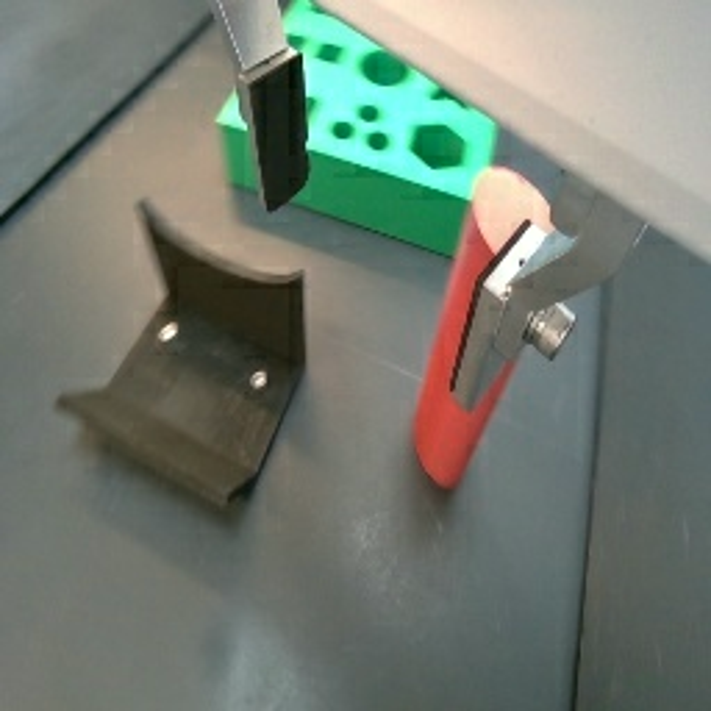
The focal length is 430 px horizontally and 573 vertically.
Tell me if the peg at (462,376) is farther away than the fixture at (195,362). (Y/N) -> N
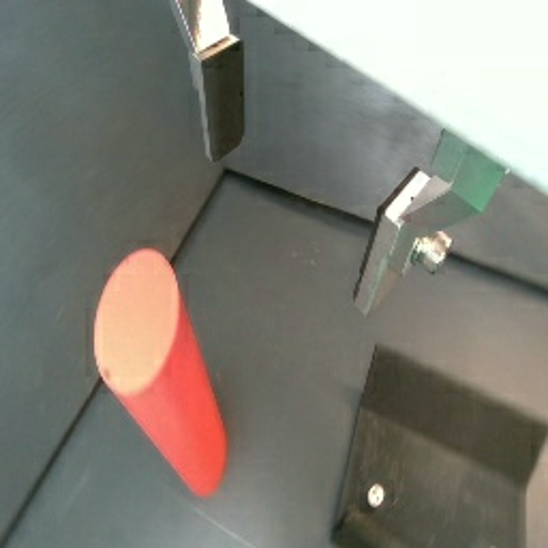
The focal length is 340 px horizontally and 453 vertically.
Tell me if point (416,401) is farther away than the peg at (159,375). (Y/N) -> Y
